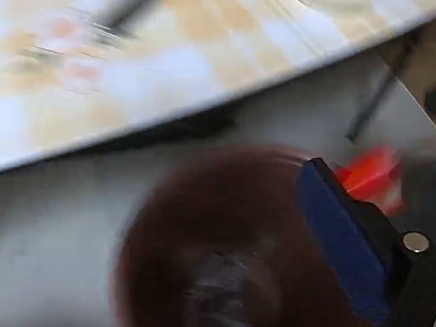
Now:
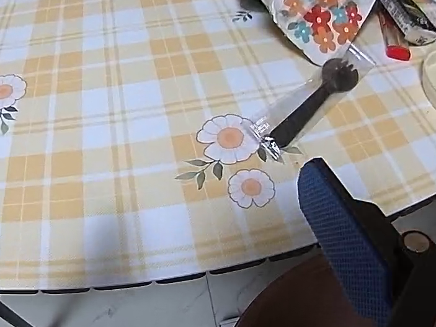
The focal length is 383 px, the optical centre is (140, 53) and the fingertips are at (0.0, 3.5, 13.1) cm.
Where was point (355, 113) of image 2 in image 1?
out of view
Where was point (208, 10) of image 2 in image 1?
out of view
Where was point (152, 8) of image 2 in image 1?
out of view
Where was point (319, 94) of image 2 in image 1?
out of view
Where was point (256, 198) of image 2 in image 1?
[89, 83]
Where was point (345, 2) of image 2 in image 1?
out of view
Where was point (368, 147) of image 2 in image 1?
[211, 27]
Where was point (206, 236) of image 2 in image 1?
[36, 120]
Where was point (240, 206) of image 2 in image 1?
[74, 91]
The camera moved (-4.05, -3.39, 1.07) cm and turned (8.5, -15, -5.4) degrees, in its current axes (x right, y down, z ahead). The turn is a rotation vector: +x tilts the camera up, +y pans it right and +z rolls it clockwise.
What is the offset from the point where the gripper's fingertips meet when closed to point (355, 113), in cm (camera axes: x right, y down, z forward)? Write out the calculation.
Same point in image 1: out of view, so can't triangulate
Estimated depth ≈ 23.0 cm
Right of the camera ≈ 14.7 cm
Down from the camera ≈ 4.1 cm
From the fingertips = (right, down, depth) - fingertips = (14.7, 4.1, 23.0) - (0.0, 3.5, 13.1) = (14.7, 0.6, 9.9) cm
Between the fingers? no
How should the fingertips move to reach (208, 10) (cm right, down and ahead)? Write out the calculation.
Same point in image 1: out of view, so can't triangulate
Estimated depth ≈ 34.7 cm
Right of the camera = (x - centre x) * depth / focal length = (208 - 140) * 34.7 / 383 = 6.2 cm
Down from the camera = (y - centre y) * depth / focal length = (10 - 53) * 34.7 / 383 = -3.9 cm
From the fingertips = (right, down, depth) - fingertips = (6.2, -3.9, 34.7) - (0.0, 3.5, 13.1) = (6.2, -7.4, 21.6) cm
Between the fingers? no
